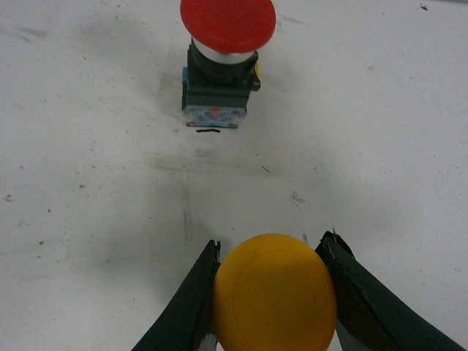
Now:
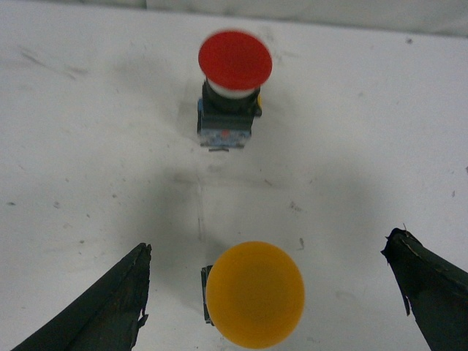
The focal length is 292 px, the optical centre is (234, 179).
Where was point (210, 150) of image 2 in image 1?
[197, 131]
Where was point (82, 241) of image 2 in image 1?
[41, 242]
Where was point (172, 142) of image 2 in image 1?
[152, 122]
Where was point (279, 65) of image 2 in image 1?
[279, 31]
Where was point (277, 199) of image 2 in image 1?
[276, 189]
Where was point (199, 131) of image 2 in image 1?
[184, 108]
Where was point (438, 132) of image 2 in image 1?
[455, 112]
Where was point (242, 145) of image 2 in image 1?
[236, 125]
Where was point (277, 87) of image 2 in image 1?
[276, 57]
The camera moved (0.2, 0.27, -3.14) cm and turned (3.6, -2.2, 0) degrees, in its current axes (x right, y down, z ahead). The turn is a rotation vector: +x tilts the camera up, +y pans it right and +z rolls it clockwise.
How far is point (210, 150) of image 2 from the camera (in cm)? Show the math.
In image 1: (197, 131)
Lens distortion: small
With the camera's turn undone = (197, 131) rotated by (-3.6, 2.2, 0) degrees = (209, 150)
Shift in x = 209 - 210 = -1 px, too small to triangulate
Estimated depth ≈ 21.3 cm
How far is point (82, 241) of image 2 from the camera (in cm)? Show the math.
In image 1: (41, 242)
Lens distortion: small
With the camera's turn undone = (41, 242) rotated by (-3.6, 2.2, 0) degrees = (54, 260)
Shift in x = 54 - 82 = -28 px
Pixels from centre = 54 - 234 = -180 px
Depth = (focal length * move right - pixels from centre * move ahead) / shift = (292 * 0.2 - (-180) * (-3.14)) / (-28) = (58.4 - 565.2) / (-28) = -506.8 / (-28) = 18.1 cm
